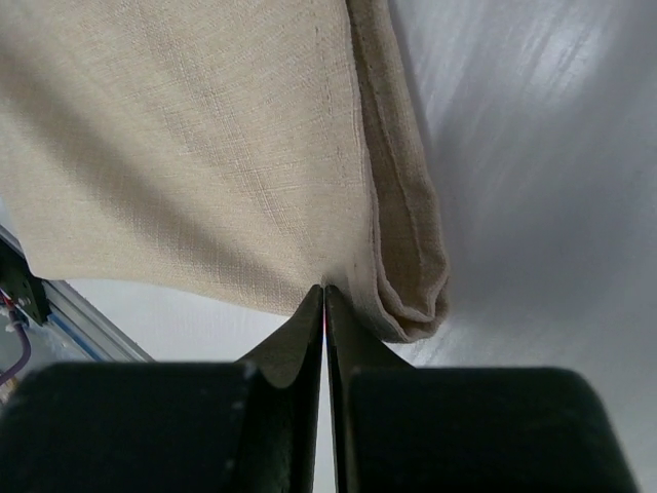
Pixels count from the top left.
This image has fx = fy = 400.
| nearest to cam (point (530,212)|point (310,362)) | Point (310,362). |
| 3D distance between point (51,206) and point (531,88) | 25.3 cm. |
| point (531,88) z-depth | 8.9 cm. |
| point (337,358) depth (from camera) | 8.3 cm. |
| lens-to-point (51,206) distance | 23.2 cm. |
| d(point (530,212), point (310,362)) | 6.6 cm. |
